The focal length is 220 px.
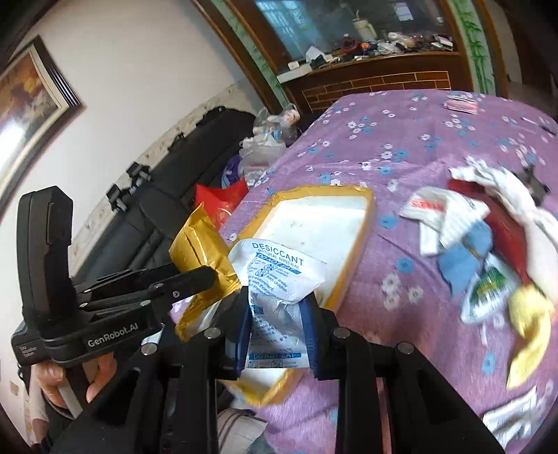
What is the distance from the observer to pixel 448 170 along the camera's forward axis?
25.6cm

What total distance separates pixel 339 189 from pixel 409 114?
377 millimetres

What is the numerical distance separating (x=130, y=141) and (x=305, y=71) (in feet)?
3.92

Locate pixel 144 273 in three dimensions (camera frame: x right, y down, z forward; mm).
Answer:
(-122, 35, 169)

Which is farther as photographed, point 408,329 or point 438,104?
point 438,104

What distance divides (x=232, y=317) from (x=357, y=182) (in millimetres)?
324

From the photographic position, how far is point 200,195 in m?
0.92

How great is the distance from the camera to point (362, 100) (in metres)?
0.58

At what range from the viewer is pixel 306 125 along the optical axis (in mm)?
1199

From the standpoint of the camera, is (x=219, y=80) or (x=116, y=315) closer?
(x=116, y=315)

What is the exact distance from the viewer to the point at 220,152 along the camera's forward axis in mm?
1250

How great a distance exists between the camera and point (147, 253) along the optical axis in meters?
0.98

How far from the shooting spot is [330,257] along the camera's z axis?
11.09 inches

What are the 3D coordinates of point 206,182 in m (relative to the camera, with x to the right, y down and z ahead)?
(-0.416, -0.315, 1.194)

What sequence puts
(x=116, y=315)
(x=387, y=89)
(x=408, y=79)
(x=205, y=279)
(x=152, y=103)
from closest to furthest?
(x=116, y=315)
(x=205, y=279)
(x=408, y=79)
(x=387, y=89)
(x=152, y=103)

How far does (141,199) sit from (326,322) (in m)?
1.20

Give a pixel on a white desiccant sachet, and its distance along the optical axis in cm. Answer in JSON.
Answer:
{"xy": [279, 276], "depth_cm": 10.2}

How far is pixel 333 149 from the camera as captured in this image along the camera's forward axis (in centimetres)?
45.5
